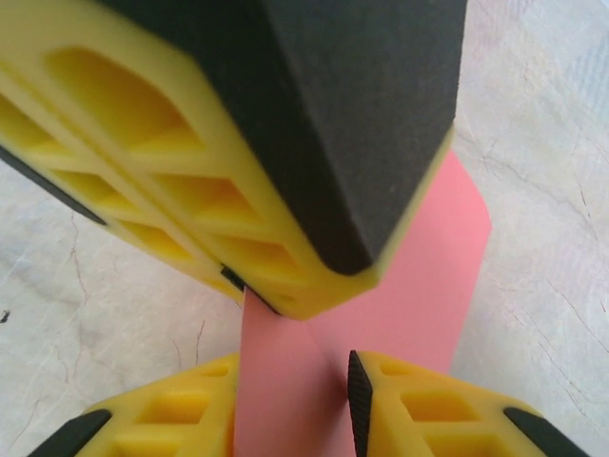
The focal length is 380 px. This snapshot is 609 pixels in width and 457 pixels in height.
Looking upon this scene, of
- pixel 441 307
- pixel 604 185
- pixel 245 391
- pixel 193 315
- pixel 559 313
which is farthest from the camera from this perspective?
pixel 604 185

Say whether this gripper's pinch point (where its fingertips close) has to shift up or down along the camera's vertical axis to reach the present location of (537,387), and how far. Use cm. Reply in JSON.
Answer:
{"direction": "down", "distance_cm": 2.6}

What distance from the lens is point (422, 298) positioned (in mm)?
136

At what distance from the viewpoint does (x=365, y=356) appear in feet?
0.277

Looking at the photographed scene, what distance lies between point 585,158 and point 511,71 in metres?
0.073

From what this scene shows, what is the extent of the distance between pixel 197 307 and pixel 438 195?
0.349 ft

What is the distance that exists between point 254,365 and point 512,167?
186 mm

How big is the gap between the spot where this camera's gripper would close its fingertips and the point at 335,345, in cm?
1.3

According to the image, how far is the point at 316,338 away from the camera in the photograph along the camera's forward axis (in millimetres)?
95

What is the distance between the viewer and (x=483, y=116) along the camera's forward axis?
0.211 metres

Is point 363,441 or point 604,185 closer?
point 363,441

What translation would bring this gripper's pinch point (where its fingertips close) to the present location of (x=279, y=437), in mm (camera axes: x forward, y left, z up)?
(-15, 6, -8)

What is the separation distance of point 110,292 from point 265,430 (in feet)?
0.204

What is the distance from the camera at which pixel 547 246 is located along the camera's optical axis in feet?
0.594

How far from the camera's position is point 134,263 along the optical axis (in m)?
0.113

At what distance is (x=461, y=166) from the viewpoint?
18.2 centimetres

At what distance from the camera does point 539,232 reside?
7.21 inches

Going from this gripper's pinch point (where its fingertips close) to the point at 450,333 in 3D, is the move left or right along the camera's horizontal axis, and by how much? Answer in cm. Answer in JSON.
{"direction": "right", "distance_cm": 5.5}

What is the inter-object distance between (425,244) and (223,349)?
8.4 centimetres

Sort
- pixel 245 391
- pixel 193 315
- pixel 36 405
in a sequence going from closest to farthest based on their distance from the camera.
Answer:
pixel 245 391 < pixel 36 405 < pixel 193 315

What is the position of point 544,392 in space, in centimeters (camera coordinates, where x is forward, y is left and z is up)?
(14.3, -9.4, -6.3)

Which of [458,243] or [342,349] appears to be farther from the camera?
[458,243]

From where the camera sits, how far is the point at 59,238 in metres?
0.109

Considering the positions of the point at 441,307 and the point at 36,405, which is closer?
the point at 36,405

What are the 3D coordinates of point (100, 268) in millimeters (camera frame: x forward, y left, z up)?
(109, 58, -11)

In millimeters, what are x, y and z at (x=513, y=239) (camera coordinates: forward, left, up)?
(175, -100, -5)

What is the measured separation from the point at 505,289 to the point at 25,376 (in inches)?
6.71
